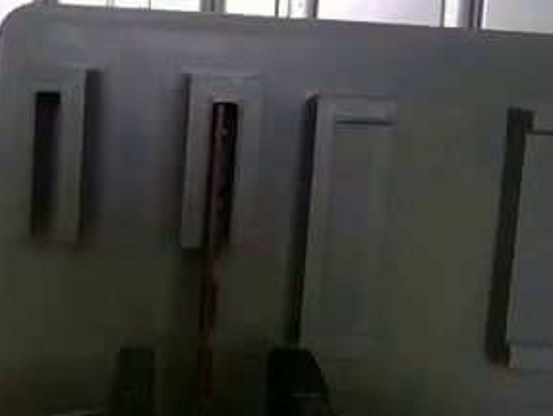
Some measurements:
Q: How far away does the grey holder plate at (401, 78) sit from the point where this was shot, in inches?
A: Close to 7.0 inches.
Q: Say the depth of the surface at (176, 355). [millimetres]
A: 181 millimetres.
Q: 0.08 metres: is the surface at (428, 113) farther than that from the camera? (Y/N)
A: Y
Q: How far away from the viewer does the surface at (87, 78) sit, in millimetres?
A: The camera is 160 millimetres from the surface at (87, 78).
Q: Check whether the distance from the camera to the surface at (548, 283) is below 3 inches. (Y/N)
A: N
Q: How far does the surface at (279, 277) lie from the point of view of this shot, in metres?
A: 0.181 metres.
